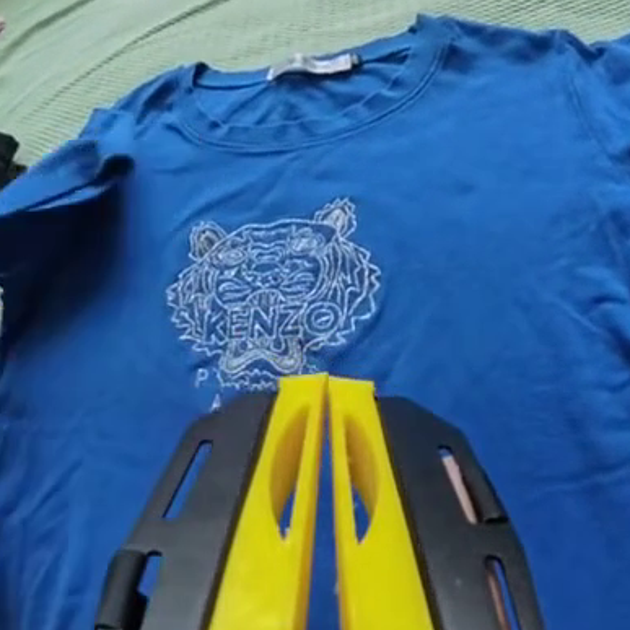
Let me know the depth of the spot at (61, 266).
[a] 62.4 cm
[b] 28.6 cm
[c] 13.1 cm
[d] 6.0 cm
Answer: [b] 28.6 cm
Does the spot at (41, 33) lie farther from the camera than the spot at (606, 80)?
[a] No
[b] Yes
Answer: [b] Yes
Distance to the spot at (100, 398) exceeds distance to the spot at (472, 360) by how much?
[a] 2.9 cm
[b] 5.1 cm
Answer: [b] 5.1 cm
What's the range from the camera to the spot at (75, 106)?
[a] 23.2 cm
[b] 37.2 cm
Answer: [b] 37.2 cm
